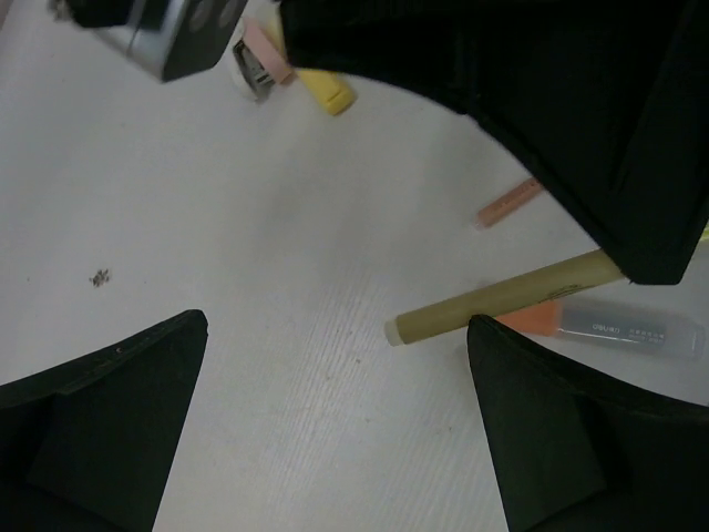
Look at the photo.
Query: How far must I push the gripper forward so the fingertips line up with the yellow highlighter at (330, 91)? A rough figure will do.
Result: approximately 22 cm
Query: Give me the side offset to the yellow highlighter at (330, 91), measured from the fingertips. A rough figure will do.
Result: left 1 cm
